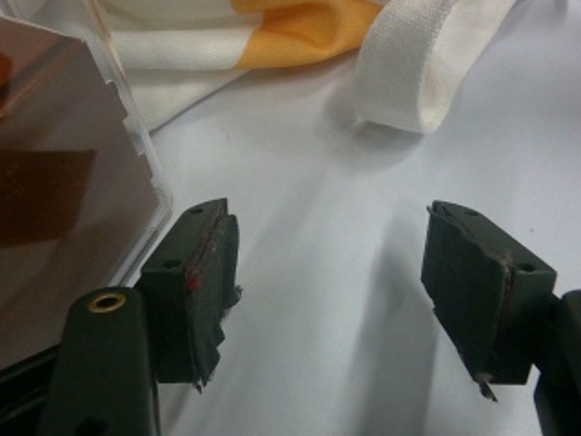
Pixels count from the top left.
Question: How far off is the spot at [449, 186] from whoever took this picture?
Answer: 13.3 cm, roughly.

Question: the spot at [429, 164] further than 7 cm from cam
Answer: Yes

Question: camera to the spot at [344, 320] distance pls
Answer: Its depth is about 10.8 cm.

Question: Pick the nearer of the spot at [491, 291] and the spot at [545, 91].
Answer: That would be the spot at [491, 291].

